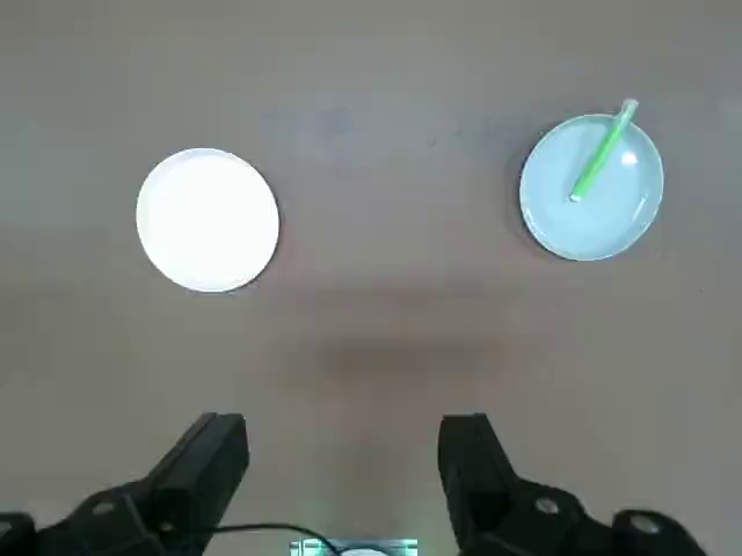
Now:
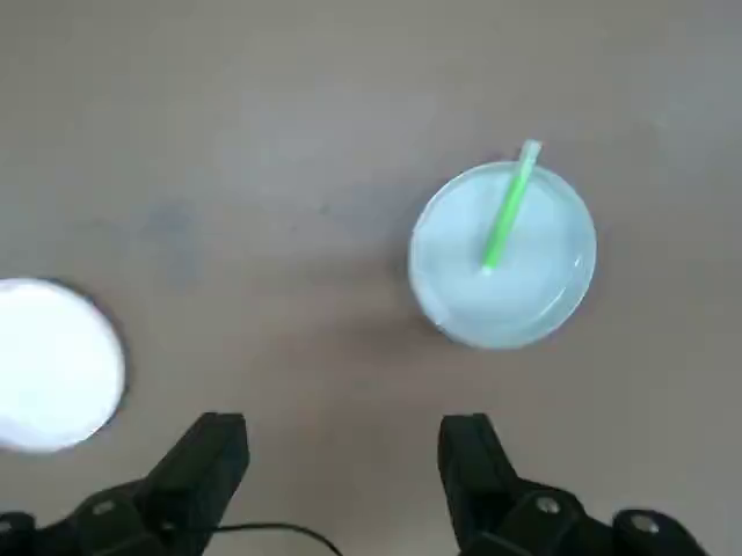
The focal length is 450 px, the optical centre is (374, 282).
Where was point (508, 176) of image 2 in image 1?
[606, 126]
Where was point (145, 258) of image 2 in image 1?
[313, 151]
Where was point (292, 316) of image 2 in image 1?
[420, 214]
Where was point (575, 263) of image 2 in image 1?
[643, 200]
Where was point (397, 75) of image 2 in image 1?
[533, 36]
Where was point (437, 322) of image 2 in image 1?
[536, 235]
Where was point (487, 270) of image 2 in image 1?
[577, 200]
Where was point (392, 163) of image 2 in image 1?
[518, 104]
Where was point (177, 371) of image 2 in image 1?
[321, 246]
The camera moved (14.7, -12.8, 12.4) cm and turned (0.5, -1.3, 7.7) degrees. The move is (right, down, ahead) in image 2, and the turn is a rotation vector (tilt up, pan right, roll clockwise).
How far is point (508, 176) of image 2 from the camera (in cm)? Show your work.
Same point in image 1: (606, 126)
Lens distortion: small
With the camera's turn undone = (606, 126) rotated by (-0.5, 1.3, -7.7) degrees = (595, 98)
Disparity in x = 595 − 508 = 87 px
Pixels from centre = 595 − 374 = 221 px
Depth = (focal length × move right − pixels from centre × move ahead) ÷ disparity = (450 × 14.7 − 221 × 12.4) ÷ 87 = (6615 − 2740.4) ÷ 87 = 3874.6 ÷ 87 = 44.5 cm
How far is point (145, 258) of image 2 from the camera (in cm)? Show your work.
Same point in image 1: (313, 151)
Lens distortion: small
With the camera's turn undone = (313, 151) rotated by (-0.5, 1.3, -7.7) degrees = (307, 164)
Disparity in x = 307 − 145 = 162 px
Pixels from centre = 307 − 374 = -67 px
Depth = (focal length × move right − pixels from centre × move ahead) ÷ disparity = (450 × 14.7 − (-67) × 12.4) ÷ 162 = (6615 − (-830.8)) ÷ 162 = 7445.8 ÷ 162 = 46.0 cm
